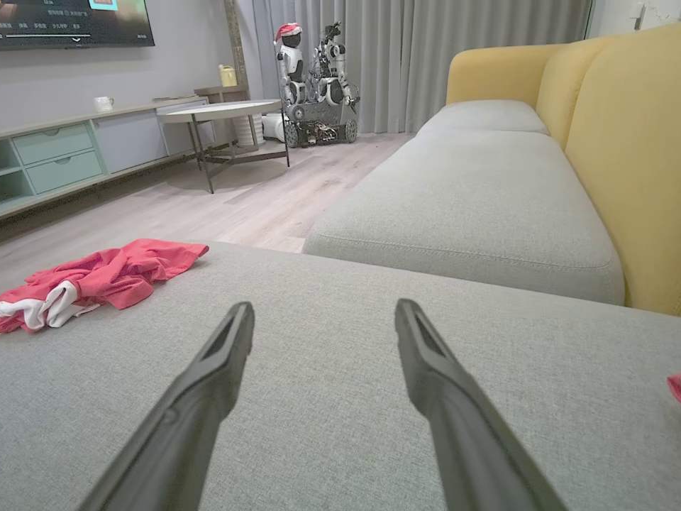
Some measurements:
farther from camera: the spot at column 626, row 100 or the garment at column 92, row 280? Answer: The spot at column 626, row 100.
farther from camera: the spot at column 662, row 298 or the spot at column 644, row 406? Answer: The spot at column 662, row 298.
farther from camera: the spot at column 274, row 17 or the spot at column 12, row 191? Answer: The spot at column 274, row 17.
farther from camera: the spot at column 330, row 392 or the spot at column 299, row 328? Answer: The spot at column 299, row 328.
